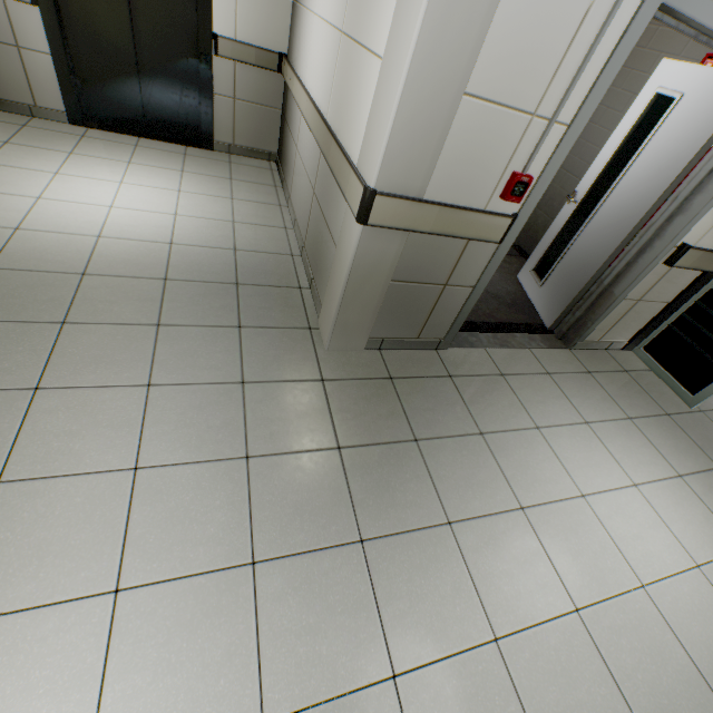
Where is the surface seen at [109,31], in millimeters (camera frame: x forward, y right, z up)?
(3631, -2513, 3307)

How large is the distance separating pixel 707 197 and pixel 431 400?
2341 millimetres

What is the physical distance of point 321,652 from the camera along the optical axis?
4.55 feet

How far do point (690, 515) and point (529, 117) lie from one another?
8.81 feet

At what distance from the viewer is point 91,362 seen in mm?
1999

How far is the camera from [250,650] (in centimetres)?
134

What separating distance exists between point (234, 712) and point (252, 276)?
8.43 feet

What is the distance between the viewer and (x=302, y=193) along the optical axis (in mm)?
3334

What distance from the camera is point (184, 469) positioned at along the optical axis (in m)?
1.73

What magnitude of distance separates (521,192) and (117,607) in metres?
2.66

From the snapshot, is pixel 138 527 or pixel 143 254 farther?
pixel 143 254

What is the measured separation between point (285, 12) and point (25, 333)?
4082mm

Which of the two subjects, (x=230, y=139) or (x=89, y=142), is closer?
(x=89, y=142)

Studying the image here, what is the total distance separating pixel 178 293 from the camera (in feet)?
8.41

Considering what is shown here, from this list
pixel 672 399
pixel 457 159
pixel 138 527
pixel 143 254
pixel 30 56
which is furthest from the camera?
pixel 30 56

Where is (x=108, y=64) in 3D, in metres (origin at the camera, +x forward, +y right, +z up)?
(3.80, -2.64, 3.12)

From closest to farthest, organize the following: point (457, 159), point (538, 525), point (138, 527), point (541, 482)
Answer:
point (138, 527)
point (457, 159)
point (538, 525)
point (541, 482)

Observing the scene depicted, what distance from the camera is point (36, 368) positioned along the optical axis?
189 cm

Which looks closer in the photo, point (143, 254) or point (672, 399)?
point (143, 254)

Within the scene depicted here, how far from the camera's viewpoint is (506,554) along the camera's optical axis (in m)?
1.85

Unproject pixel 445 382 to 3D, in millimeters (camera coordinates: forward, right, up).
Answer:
(2645, 657, -194)

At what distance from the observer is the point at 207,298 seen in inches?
103

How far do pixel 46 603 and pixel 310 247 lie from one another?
2.64m
